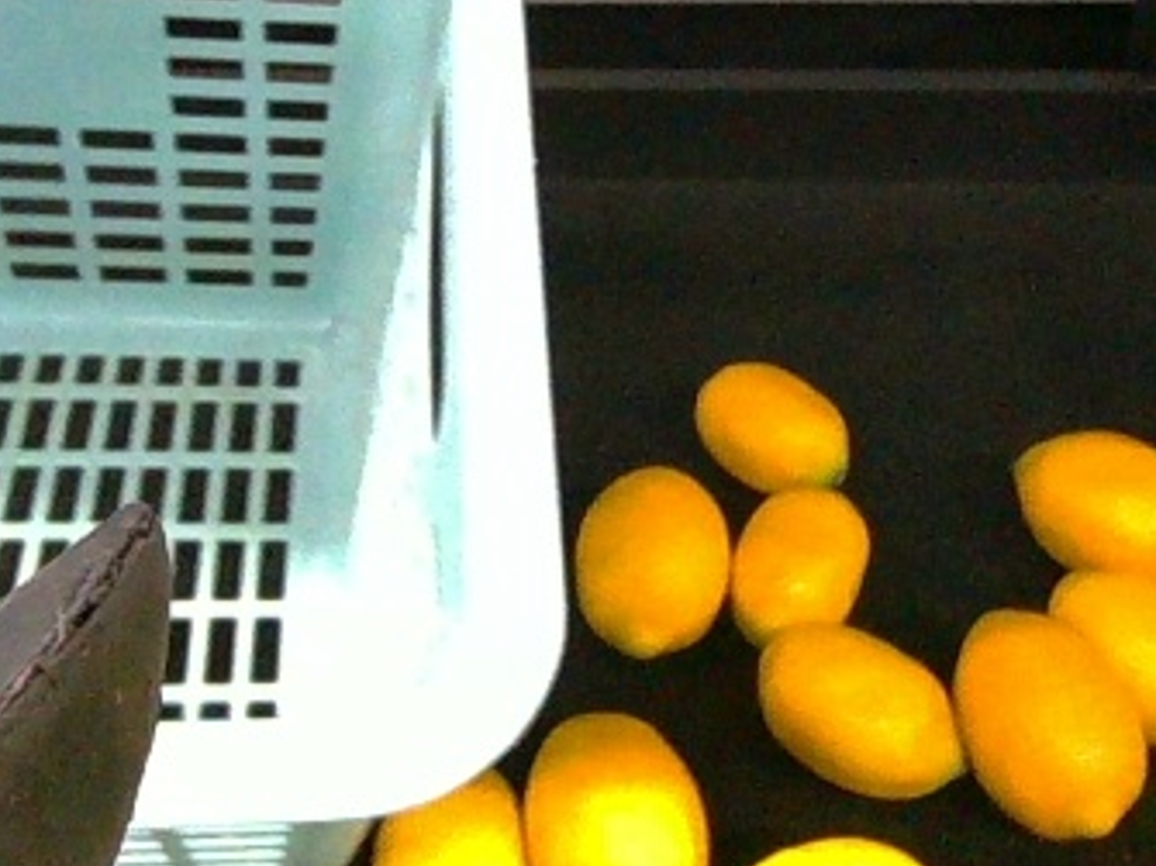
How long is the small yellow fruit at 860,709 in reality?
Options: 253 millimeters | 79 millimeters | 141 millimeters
79 millimeters
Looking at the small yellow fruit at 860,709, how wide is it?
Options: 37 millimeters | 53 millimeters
53 millimeters
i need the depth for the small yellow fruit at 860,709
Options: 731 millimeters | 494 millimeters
494 millimeters
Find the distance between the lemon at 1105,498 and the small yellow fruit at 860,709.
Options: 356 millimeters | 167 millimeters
167 millimeters
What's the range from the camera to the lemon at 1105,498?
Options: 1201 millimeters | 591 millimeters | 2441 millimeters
591 millimeters
